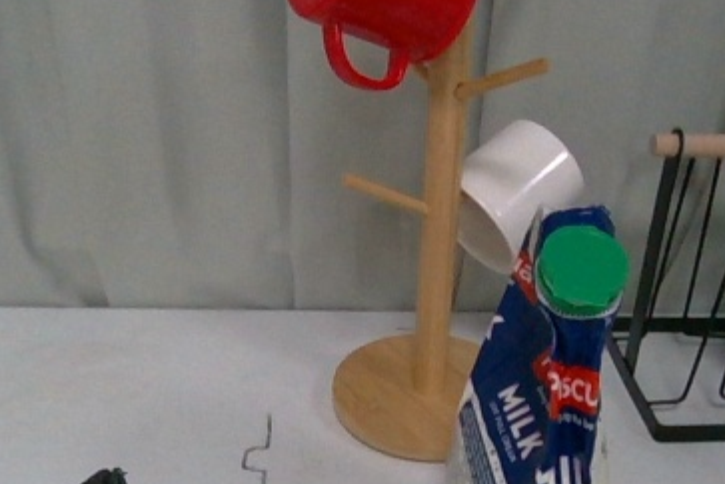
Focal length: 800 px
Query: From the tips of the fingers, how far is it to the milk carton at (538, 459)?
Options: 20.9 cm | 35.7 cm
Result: 20.9 cm
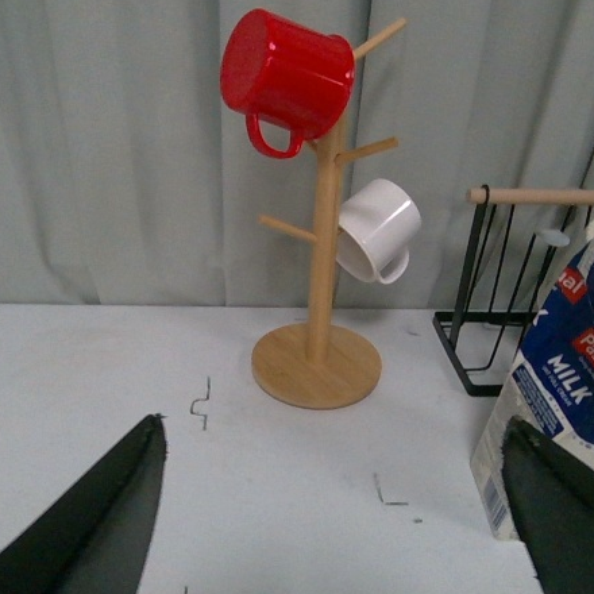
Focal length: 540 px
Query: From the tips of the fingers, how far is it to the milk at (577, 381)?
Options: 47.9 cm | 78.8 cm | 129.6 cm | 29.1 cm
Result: 29.1 cm
